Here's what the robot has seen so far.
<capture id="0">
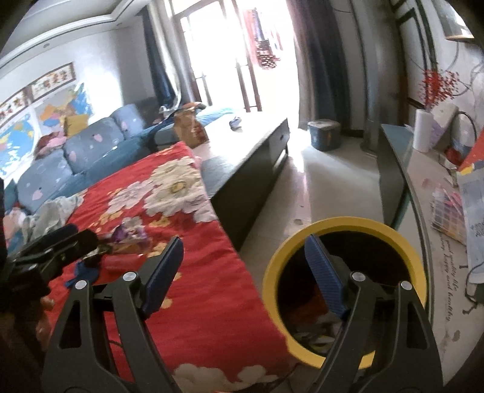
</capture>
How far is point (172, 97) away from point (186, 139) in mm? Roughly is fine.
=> 1793 mm
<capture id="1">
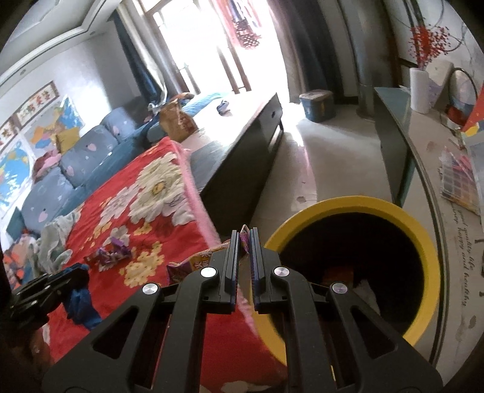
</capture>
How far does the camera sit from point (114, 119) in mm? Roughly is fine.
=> 2264 mm
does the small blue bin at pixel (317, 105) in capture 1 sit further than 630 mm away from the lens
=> yes
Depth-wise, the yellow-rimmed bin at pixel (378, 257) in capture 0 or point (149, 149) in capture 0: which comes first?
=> the yellow-rimmed bin at pixel (378, 257) in capture 0
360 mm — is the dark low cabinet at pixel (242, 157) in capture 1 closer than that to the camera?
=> no
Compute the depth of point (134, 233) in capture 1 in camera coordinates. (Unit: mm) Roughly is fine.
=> 312 mm
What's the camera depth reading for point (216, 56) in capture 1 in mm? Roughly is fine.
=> 1990 mm
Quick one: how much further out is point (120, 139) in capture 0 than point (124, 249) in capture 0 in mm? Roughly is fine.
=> 2039 mm
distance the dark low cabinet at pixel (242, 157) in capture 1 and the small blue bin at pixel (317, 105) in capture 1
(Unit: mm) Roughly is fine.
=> 1067 mm
